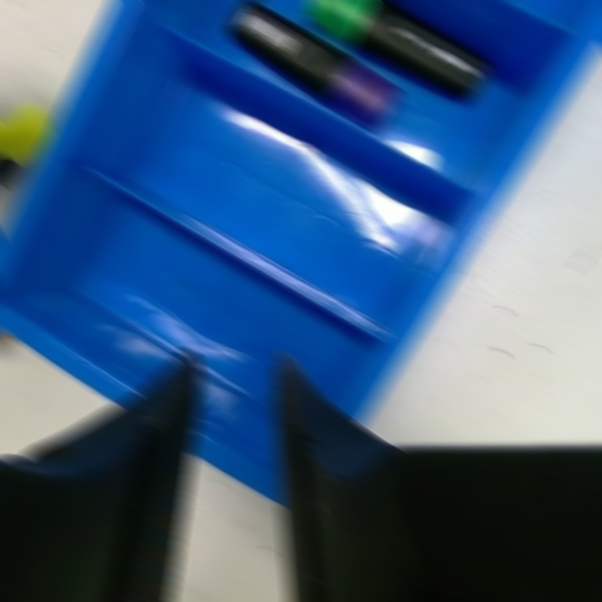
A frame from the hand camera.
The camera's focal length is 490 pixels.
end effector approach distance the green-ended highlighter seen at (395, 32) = 0.209 metres
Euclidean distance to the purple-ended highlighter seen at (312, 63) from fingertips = 0.206 metres
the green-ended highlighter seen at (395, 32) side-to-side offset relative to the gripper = 0.082 metres to the right
